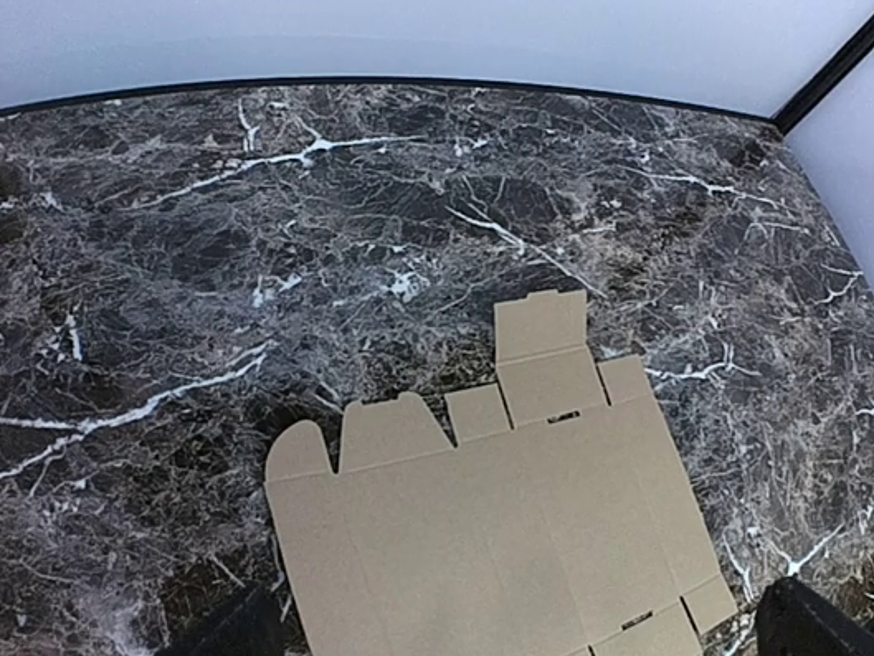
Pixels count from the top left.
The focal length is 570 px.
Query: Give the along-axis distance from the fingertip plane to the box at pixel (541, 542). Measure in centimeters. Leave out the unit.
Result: 23.6
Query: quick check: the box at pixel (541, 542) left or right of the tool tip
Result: right
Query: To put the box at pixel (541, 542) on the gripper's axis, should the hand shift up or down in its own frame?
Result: down
